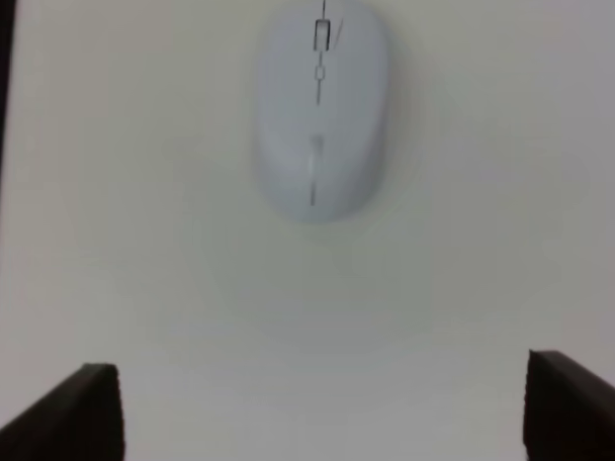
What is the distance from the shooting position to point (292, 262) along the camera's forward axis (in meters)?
0.29

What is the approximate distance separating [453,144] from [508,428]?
135mm

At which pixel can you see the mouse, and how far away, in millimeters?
[321, 105], 273 millimeters

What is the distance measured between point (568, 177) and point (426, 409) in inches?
5.05

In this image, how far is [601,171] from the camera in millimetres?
293

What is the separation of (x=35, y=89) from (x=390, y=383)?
219 mm

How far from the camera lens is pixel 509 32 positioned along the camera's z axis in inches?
11.67

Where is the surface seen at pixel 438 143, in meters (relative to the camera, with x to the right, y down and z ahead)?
(0.062, -0.042, 0.295)

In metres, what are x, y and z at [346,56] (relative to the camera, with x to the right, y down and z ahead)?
(0.017, -0.078, 0.276)

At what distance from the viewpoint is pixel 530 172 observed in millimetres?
294

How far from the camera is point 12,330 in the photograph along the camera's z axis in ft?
0.96

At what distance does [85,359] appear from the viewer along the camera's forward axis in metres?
0.29

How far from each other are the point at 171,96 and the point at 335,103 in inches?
3.22

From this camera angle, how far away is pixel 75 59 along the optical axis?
0.978 feet

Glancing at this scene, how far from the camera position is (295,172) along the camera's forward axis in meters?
0.28
